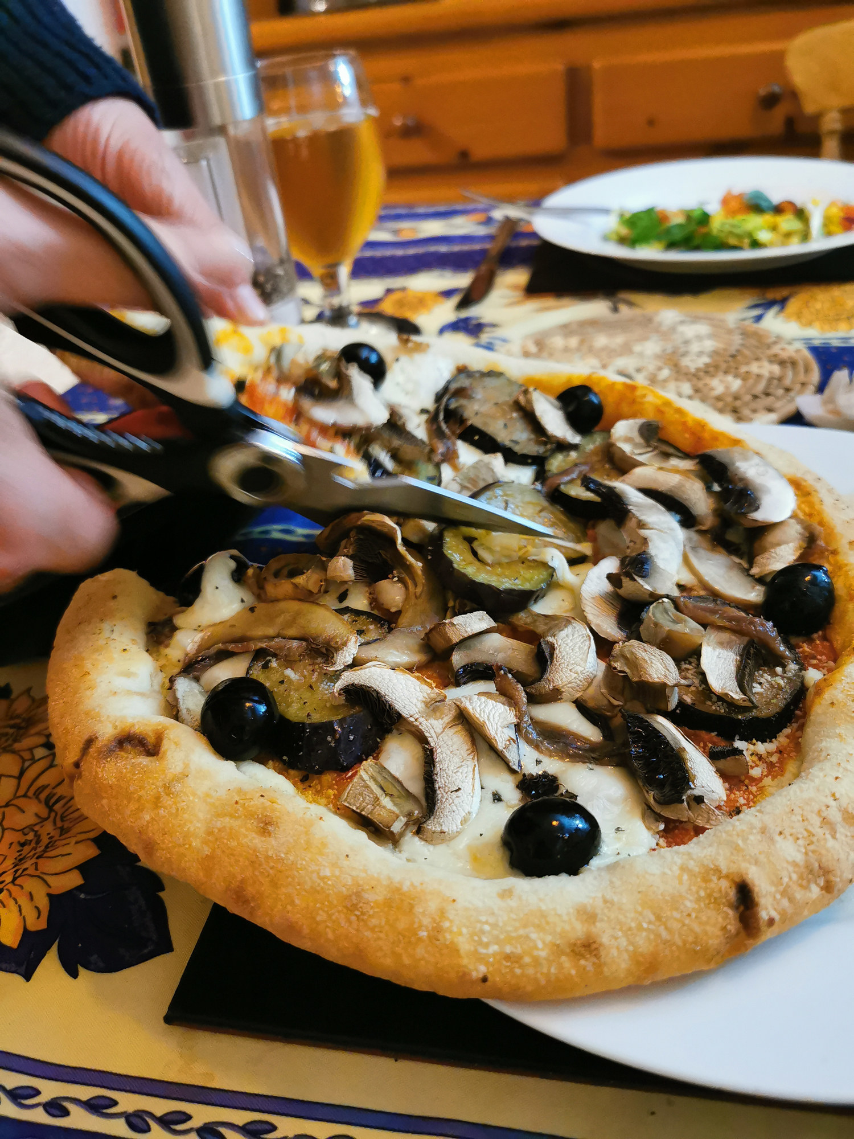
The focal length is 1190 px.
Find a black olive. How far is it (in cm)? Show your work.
Location: (551, 837)
Opposite edges: (502, 842), (600, 831)
Span in the image = √((600 - 502)² + (842 - 831)²) = 99 px
True span ≈ 2.8 cm
Depth = focal length · true span / span in the image = 1190 · 2.8 / 99 = 33.7 cm
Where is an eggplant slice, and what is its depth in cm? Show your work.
Location: (316, 717)
Opposite edges: (262, 660), (358, 761)
Span in the image = √((358 - 262)² + (761 - 660)²) = 139 px
True span ≈ 4.4 cm
Depth = focal length · true span / span in the image = 1190 · 4.4 / 139 = 37.7 cm
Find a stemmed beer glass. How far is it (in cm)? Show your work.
Location: (324, 163)
Opposite edges: (313, 53), (343, 322)
Span in the image = √((343 - 313)² + (322 - 53)²) = 271 px
True span ≈ 14.0 cm
Depth = focal length · true span / span in the image = 1190 · 14.0 / 271 = 61.5 cm
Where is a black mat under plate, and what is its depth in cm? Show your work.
Location: (360, 1010)
Opposite edges: (187, 969), (669, 1088)
Span in the image = √((669 - 187)² + (1088 - 969)²) = 496 px
True span ≈ 13.5 cm
Depth = focal length · true span / span in the image = 1190 · 13.5 / 496 = 32.4 cm
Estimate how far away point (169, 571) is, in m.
0.46
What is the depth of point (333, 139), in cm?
60.8
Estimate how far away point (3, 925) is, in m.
0.36
